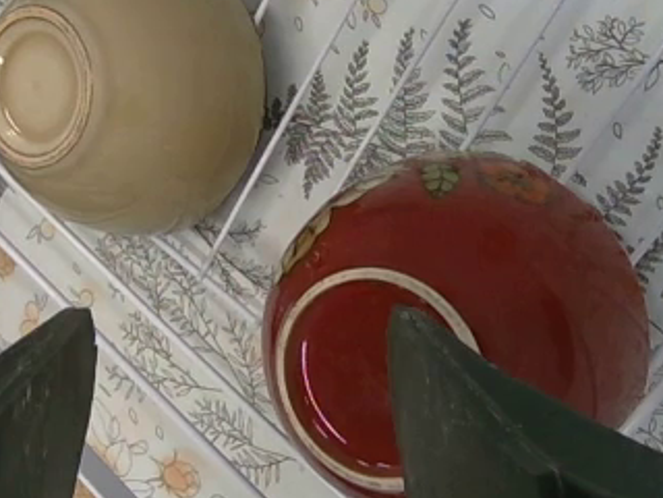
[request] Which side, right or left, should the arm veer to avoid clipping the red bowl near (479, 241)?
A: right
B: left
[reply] B
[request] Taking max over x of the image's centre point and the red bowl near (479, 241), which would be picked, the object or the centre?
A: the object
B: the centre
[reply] A
